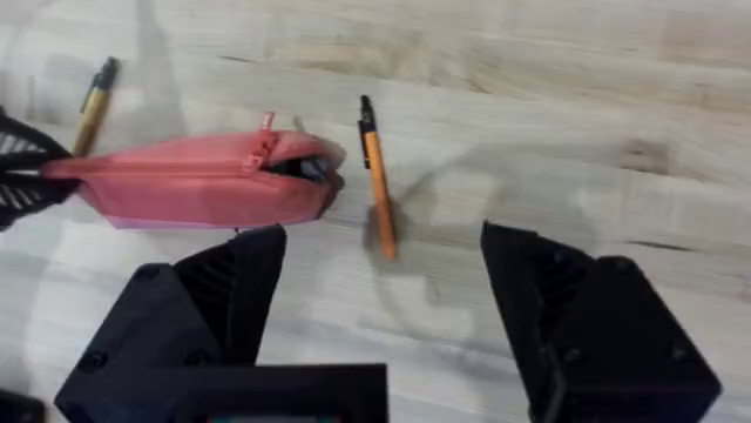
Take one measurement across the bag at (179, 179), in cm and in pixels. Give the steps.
Physical size ≈ 21.3 cm
Endpoints: (79, 191), (342, 161)
Size in the image = sqrt((342 - 79)^2 + (191 - 161)^2) = 265 px
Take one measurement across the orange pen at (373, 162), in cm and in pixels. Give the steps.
Physical size ≈ 14.6 cm
Endpoints: (361, 95), (391, 257)
Size in the image = sqrt((391 - 361)^2 + (257 - 95)^2) = 165 px
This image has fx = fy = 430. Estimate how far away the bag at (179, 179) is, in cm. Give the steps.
Distance from the camera = focal length * physical size / size in the image = 430 * 21.3 / 265 = 34.6 cm
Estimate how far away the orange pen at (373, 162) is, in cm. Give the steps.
Distance from the camera = focal length * physical size / size in the image = 430 * 14.6 / 165 = 38.0 cm
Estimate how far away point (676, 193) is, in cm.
35.4
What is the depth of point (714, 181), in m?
0.35
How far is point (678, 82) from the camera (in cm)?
35.0
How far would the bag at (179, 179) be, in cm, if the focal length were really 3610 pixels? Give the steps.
Distance from the camera = focal length * physical size / size in the image = 3610 * 21.3 / 265 = 290.2 cm
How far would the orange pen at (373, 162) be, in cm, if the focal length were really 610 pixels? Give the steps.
Distance from the camera = focal length * physical size / size in the image = 610 * 14.6 / 165 = 54.0 cm
